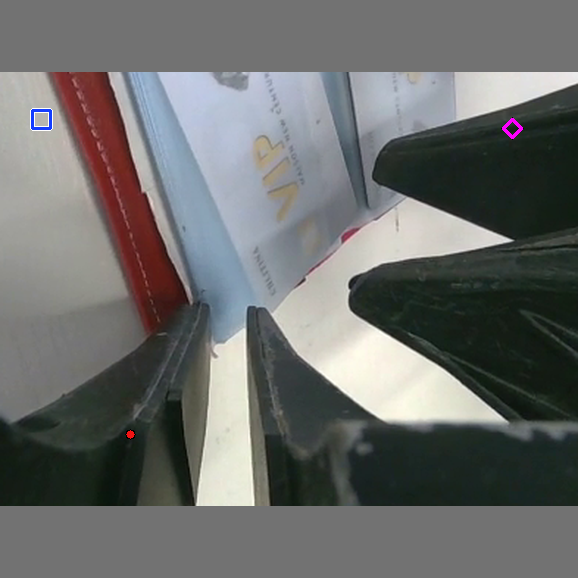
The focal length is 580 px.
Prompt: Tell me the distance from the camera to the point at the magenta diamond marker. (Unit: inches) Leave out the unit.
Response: 6.5

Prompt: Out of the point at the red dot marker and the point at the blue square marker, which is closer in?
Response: point at the red dot marker

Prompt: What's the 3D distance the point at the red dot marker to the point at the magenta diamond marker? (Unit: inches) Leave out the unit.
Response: 5.6

